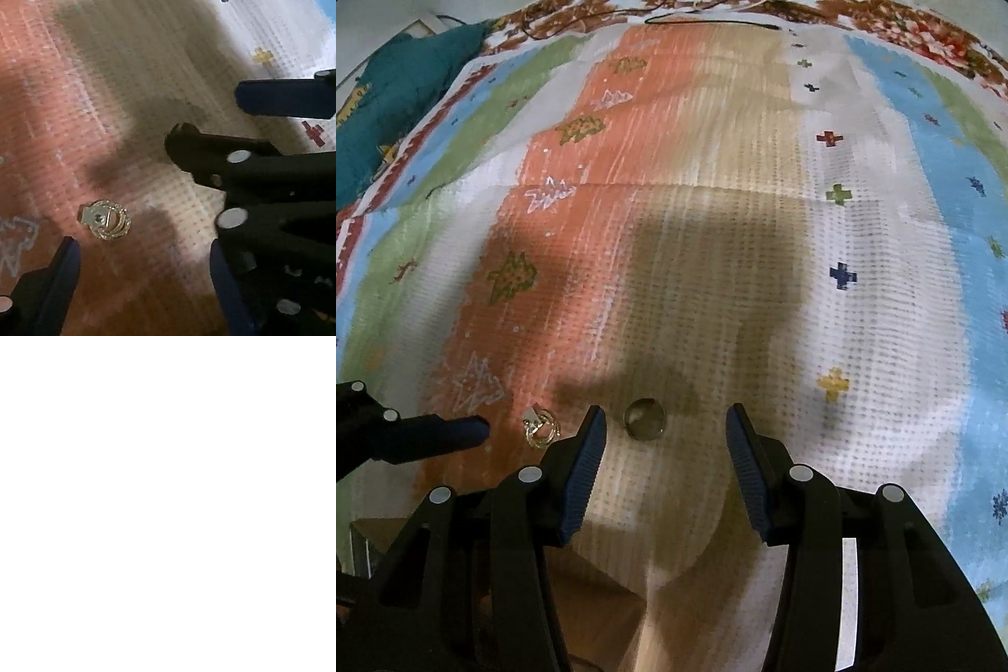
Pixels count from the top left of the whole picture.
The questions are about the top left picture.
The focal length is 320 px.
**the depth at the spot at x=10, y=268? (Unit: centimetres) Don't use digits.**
Thirteen centimetres

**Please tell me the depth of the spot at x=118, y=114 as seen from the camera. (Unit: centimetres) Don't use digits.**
Sixteen centimetres

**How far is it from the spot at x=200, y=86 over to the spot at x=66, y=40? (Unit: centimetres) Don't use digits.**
Eight centimetres

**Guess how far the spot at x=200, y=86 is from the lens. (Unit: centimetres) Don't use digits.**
Eighteen centimetres

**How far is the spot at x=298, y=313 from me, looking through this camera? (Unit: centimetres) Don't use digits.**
Seven centimetres

